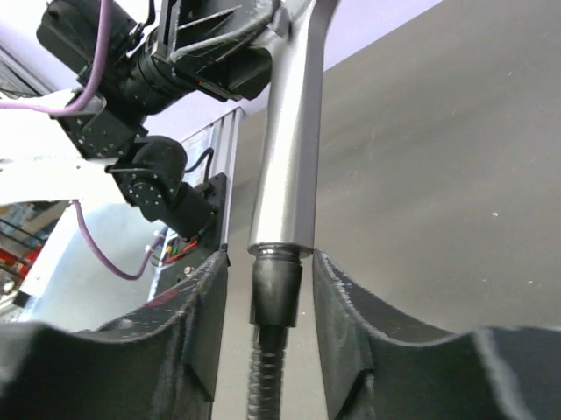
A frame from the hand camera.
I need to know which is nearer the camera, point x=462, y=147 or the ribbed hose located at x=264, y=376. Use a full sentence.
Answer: Of point x=462, y=147 and the ribbed hose located at x=264, y=376, the lower depth value goes to the ribbed hose located at x=264, y=376.
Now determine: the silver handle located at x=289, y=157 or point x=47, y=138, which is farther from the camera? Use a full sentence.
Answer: Between point x=47, y=138 and the silver handle located at x=289, y=157, the one that lies farther from the camera is point x=47, y=138.
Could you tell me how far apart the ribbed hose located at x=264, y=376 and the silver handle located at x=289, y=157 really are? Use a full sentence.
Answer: The vector from the ribbed hose located at x=264, y=376 to the silver handle located at x=289, y=157 has a length of 9.4 cm.
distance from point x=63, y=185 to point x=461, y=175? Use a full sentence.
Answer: Measured in 3D, the distance from point x=63, y=185 to point x=461, y=175 is 43.9 cm.
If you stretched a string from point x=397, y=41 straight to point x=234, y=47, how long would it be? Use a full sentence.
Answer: The actual distance between point x=397, y=41 and point x=234, y=47 is close to 40.7 cm.
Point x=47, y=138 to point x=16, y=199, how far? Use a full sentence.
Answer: The distance separating point x=47, y=138 and point x=16, y=199 is roughly 11.2 cm.
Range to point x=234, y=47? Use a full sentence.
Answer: The camera is separated from point x=234, y=47 by 21.8 cm.
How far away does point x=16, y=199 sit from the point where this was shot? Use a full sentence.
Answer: Point x=16, y=199 sits 42.5 cm from the camera.
